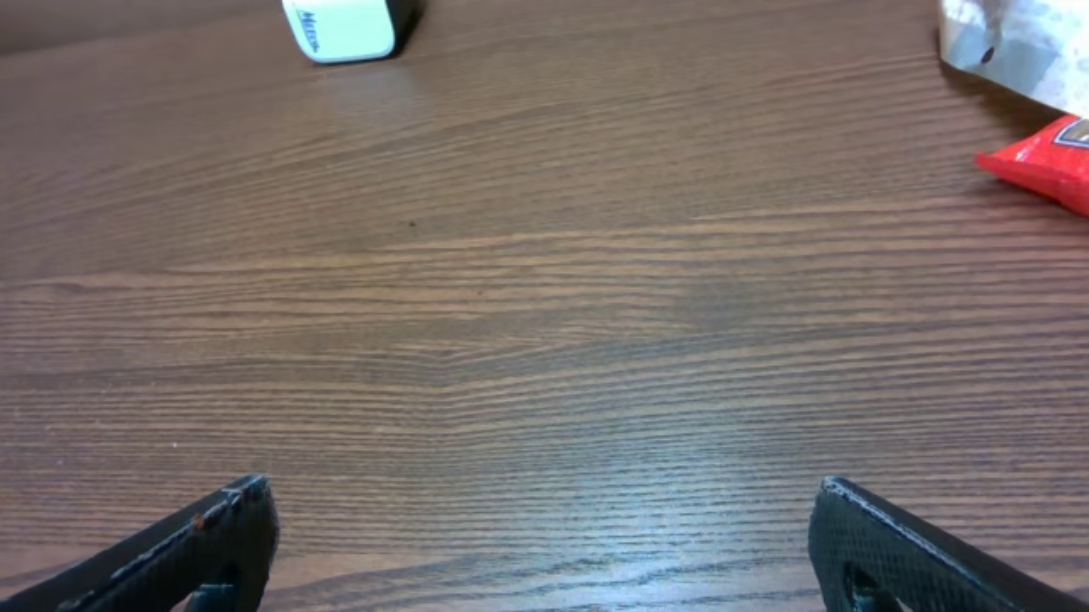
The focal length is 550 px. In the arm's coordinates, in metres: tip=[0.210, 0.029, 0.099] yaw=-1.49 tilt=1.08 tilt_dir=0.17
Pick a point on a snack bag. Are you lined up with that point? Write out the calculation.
Snack bag: pixel (1042, 162)
Spot straight below the gripper: (594, 608)
Offset right in the image: about 0.201 m
Offset up in the image: about 0.160 m
Image right, in the arm's axes = (cos(yaw), sin(yaw)) = (cos(-1.49), sin(-1.49)) = (0.081, -0.997)
Image up, in the arm's axes = (-sin(yaw), cos(yaw)) = (0.997, 0.081)
Move = offset right * image right + offset up * image up = 0.201 * (0.081, -0.997) + 0.160 * (0.997, 0.081) = (0.176, -0.187) m
Target = tip + move = (0.210, 0.029) + (0.176, -0.187) = (0.386, -0.158) m
Distance to move = sqrt(0.176^2 + (-0.187)^2) = 0.257 m
Lined up (within 0.02 m)? 0.257 >= 0.02, so no
